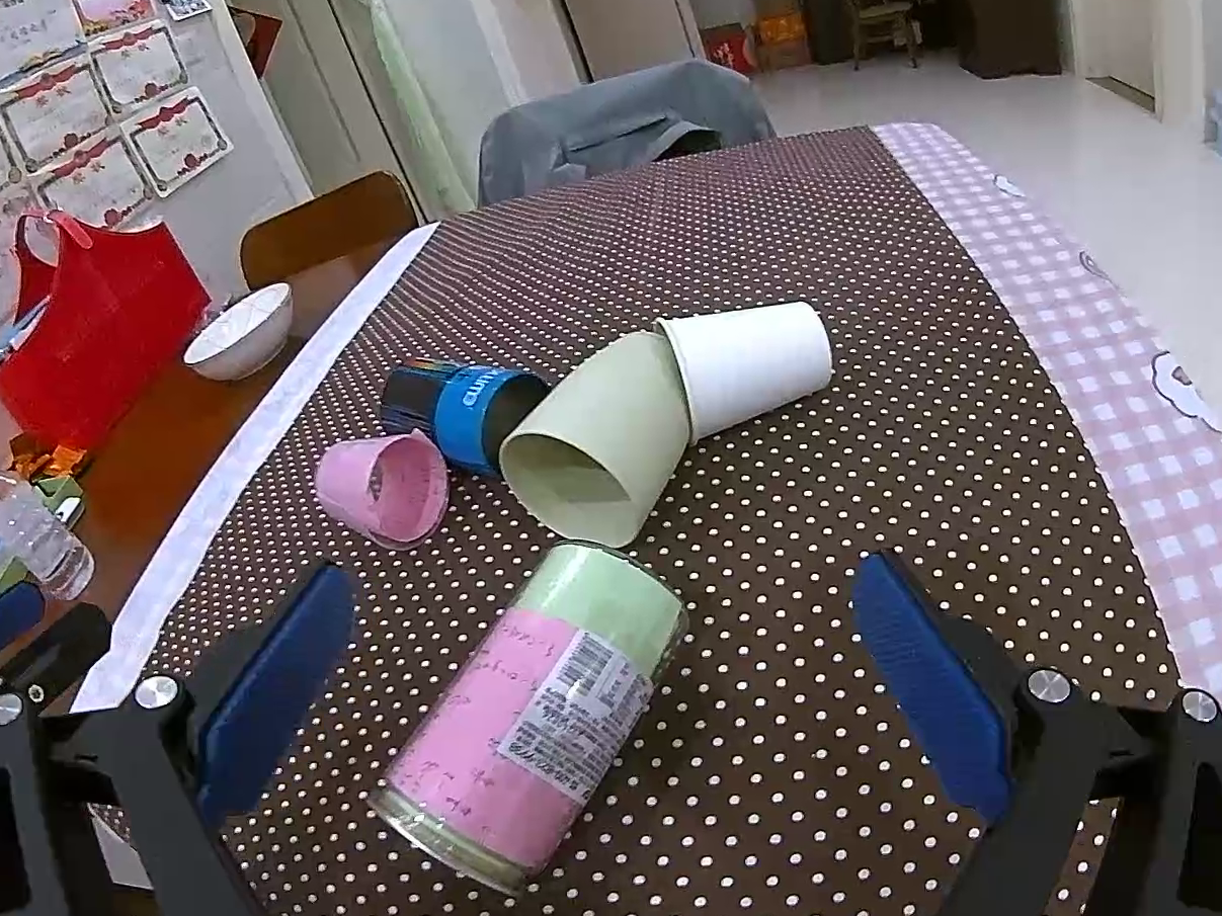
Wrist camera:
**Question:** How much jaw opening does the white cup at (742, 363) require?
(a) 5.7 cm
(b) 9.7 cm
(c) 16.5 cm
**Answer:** (a)

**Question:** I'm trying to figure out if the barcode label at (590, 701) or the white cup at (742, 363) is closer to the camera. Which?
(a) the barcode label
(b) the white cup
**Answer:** (a)

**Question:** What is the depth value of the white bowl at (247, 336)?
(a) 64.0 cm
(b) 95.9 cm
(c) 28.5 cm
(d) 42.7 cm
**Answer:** (a)

